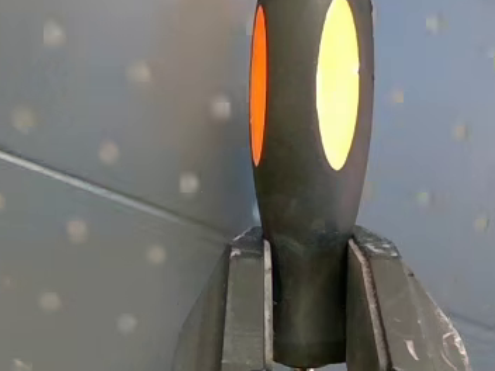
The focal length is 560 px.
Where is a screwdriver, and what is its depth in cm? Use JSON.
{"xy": [314, 47], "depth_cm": 10.7}
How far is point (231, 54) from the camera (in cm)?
16.0
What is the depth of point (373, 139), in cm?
17.6
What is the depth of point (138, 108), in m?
0.16
